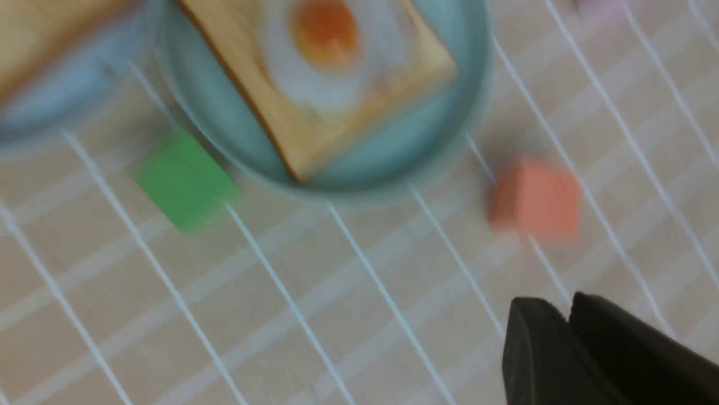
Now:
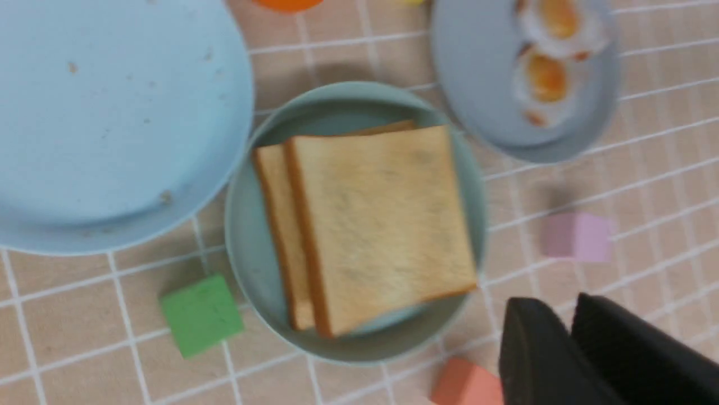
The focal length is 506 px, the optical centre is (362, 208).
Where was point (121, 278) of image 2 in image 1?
[98, 165]
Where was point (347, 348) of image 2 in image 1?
[368, 184]
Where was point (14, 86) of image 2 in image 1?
out of view
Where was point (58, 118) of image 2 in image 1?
out of view
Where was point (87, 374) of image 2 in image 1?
[96, 273]
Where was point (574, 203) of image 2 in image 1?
out of view
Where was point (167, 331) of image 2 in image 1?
[165, 212]
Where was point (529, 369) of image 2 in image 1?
on the gripper
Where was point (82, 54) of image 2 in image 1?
out of view
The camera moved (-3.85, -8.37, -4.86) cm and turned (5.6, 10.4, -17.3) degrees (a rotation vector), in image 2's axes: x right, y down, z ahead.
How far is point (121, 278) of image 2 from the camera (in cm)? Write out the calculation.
Same point in image 1: (98, 165)
Lens distortion: small
Corrected for the turn = (98, 165) rotated by (-5.6, -10.4, 17.3) degrees = (-6, 112)
Disparity in y = 112 - 278 = -166 px
Pixels from centre = 112 - 208 = -96 px
Depth = (focal length * move down - pixels from centre * move ahead) / disparity = (506 * (-8.37) - (-96) * (-4.86)) / (-166) = (-4235.22 - 466.56) / (-166) = -4701.78 / (-166) = 28.3 cm
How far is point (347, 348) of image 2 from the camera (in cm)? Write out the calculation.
Same point in image 1: (368, 184)
Lens distortion: small
Corrected for the turn = (368, 184) rotated by (-5.6, -10.4, 17.3) degrees = (276, 222)
Disparity in y = 222 - 348 = -126 px
Pixels from centre = 222 - 208 = 14 px
Depth = (focal length * move down - pixels from centre * move ahead) / disparity = (506 * (-8.37) - 14 * (-4.86)) / (-126) = (-4235.22 - (-68.04)) / (-126) = -4167.18 / (-126) = 33.1 cm
